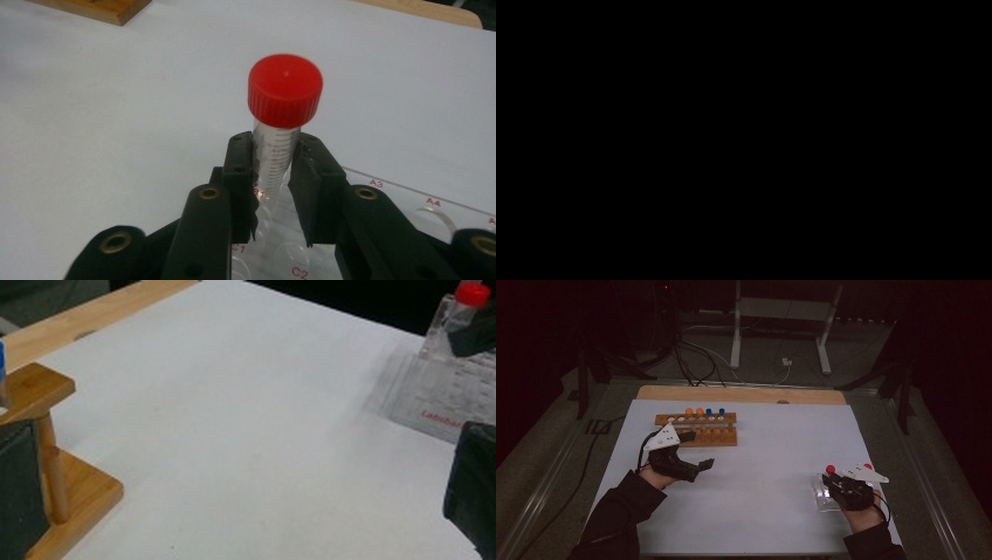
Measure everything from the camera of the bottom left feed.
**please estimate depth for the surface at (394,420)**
around 16.0 inches

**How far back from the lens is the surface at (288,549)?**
around 10.9 inches

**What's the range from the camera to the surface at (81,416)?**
around 13.6 inches

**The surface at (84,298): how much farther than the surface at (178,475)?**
around 63.3 inches

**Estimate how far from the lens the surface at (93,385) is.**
around 15.1 inches

